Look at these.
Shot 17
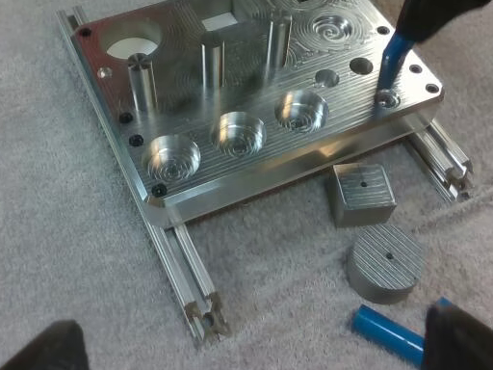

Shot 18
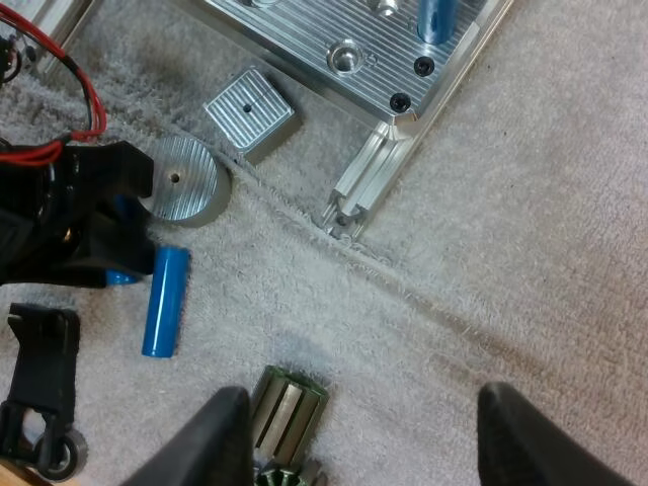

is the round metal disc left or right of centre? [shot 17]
right

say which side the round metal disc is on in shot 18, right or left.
left

